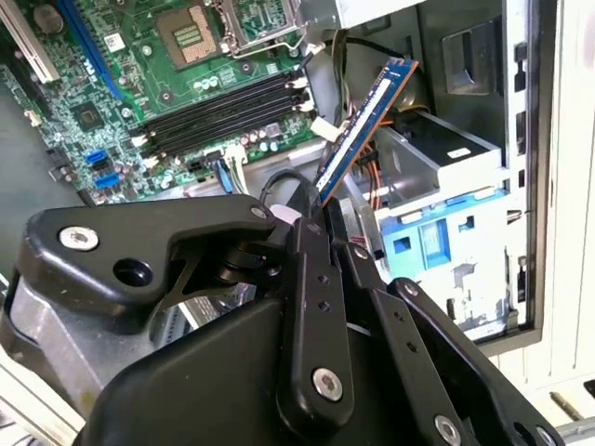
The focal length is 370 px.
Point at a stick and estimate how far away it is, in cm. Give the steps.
Position in the image: (368, 126)
Endpoints: (320, 194), (404, 59)
Size in the image = √((404 - 320)² + (194 - 59)²) = 159 px
Physical size ≈ 6.1 cm
Depth = focal length · physical size / size in the image = 370 · 6.1 / 159 = 14.2 cm
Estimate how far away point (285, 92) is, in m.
0.325
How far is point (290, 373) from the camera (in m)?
0.064
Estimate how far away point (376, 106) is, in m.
0.143
